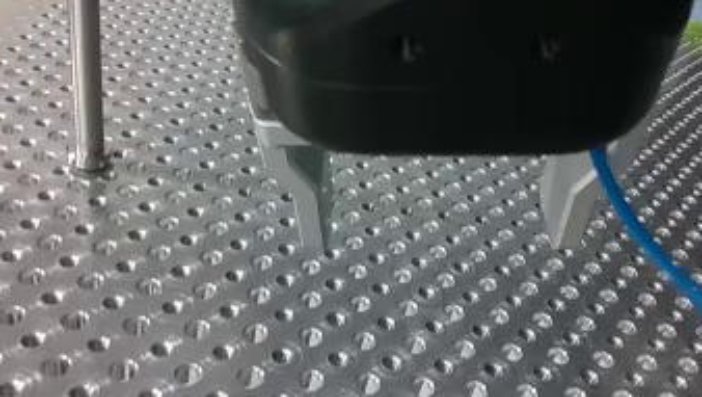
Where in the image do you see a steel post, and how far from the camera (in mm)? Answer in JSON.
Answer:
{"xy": [86, 59], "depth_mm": 269}

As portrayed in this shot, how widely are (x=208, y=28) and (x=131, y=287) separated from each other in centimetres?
27.8

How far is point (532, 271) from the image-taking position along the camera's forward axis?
294 mm

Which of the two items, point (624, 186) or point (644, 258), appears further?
point (624, 186)

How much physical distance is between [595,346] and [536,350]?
0.028m

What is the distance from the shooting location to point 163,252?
262 millimetres

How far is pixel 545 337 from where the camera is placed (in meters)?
0.258

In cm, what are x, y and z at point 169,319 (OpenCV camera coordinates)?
(-6.5, 4.3, 23.1)

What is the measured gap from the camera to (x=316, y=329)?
23.9 cm

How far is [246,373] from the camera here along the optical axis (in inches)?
8.56

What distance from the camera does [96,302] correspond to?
0.232m

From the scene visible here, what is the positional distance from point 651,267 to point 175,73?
295 mm

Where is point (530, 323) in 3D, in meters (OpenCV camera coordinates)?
(0.076, 0.053, 0.263)

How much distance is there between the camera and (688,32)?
0.756 metres

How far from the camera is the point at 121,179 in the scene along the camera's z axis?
29.5cm

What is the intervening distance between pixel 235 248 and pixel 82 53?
0.332 feet

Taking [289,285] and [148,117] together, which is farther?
[148,117]

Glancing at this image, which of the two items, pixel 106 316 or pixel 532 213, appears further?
pixel 532 213
